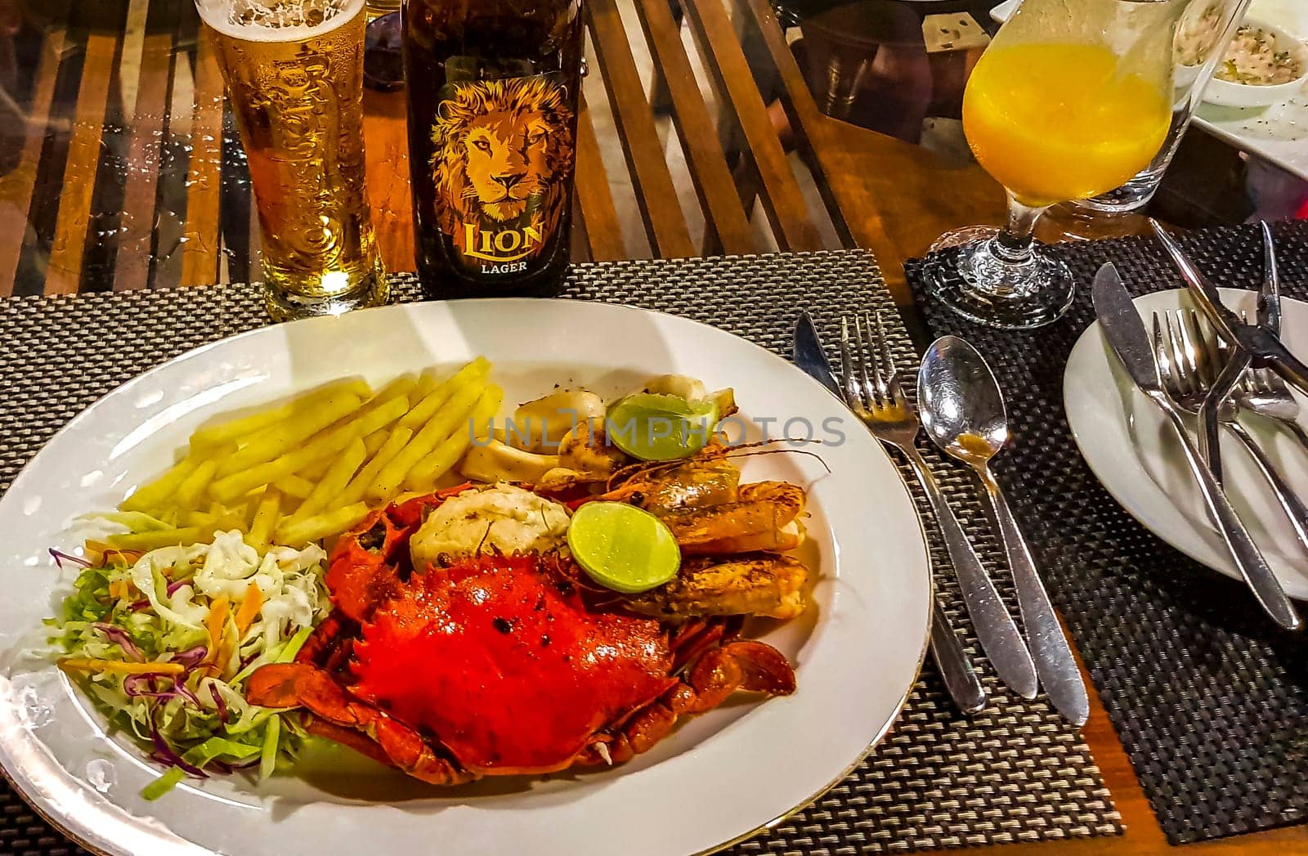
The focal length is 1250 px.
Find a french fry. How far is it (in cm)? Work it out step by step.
Position in the image: (309, 450)
Edge pixels: (212, 495), (405, 406)
Size in pixels = sqrt((405 - 212)**2 + (495 - 406)**2) = 213 px
True size ~ 8.2 cm
Distance = focal length * true size / size in pixels = 1250 * 8.2 / 213 = 48.1 cm
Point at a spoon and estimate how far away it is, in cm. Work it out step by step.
Position in the image: (974, 444)
Edge pixels: (938, 339), (1079, 724)
Size in pixels = sqrt((1079 - 938)**2 + (724 - 339)**2) = 410 px
True size ~ 17.7 cm
Distance = focal length * true size / size in pixels = 1250 * 17.7 / 410 = 54.0 cm
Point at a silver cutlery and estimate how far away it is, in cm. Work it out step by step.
Position in the image: (942, 622)
Edge pixels: (801, 315), (974, 712)
Size in pixels = sqrt((974 - 801)**2 + (712 - 315)**2) = 433 px
True size ~ 16.2 cm
Distance = focal length * true size / size in pixels = 1250 * 16.2 / 433 = 46.8 cm
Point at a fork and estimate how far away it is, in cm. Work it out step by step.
Position in the image: (900, 435)
Edge pixels: (843, 320), (1031, 696)
Size in pixels = sqrt((1031 - 843)**2 + (696 - 320)**2) = 420 px
True size ~ 17.4 cm
Distance = focal length * true size / size in pixels = 1250 * 17.4 / 420 = 51.8 cm
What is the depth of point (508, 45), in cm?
48.6
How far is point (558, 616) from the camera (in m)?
0.451
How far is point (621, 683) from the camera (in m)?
0.443
